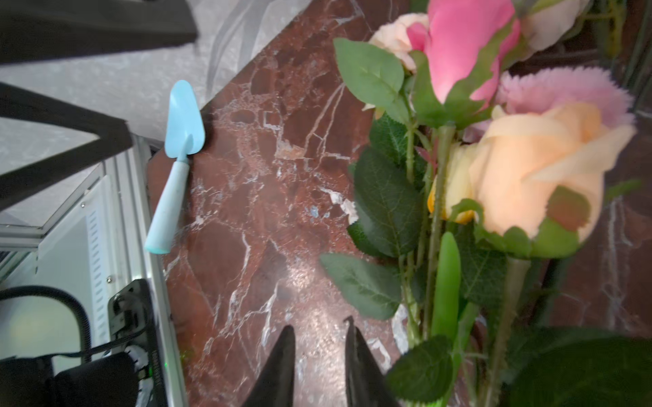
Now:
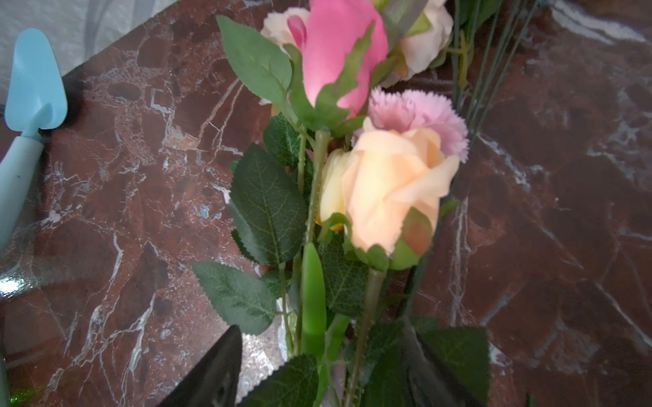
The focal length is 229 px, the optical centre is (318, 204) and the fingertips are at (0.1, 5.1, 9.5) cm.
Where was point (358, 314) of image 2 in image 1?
[497, 306]
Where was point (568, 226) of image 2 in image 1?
out of view
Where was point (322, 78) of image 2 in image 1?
[453, 75]
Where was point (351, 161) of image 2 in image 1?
[480, 149]
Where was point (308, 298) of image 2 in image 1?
[443, 285]
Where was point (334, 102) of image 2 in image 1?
[467, 96]
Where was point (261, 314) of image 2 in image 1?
[387, 302]
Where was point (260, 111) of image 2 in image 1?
[359, 117]
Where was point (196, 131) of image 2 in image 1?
[302, 142]
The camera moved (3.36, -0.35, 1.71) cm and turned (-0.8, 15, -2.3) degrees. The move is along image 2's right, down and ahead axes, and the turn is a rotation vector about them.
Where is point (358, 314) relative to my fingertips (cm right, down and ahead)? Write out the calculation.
Match in image 1: (497, 306)
Lens distortion: small
Corrected for the turn = (497, 306) rotated by (0.8, -15, 2.3) degrees = (411, 293)
Shift in x = 411 - 358 = 53 px
Pixels from centre = 411 - 318 = 93 px
Depth = (focal length * move right - pixels from centre * move ahead) / shift = (229 * 3.36 - 93 * 1.71) / 53 = (769.44 - 159.03) / 53 = 610.41 / 53 = 11.5 cm
Right of the camera ~ 2.0 cm
Down from the camera ~ 5.1 cm
From the fingertips = (right, down, depth) - fingertips = (2.0, 5.1, 11.5) - (0.1, 5.1, 9.5) = (1.9, 0.0, 2.0) cm
Between the fingers? no
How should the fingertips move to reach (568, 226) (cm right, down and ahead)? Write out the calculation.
Match in image 1: out of view, so can't triangulate
Depth by eye ~ 14.5 cm
Right of the camera ~ 15.9 cm
Down from the camera ~ 1.2 cm
From the fingertips = (right, down, depth) - fingertips = (15.9, 1.2, 14.5) - (0.1, 5.1, 9.5) = (15.8, -3.9, 5.0) cm
Between the fingers? no
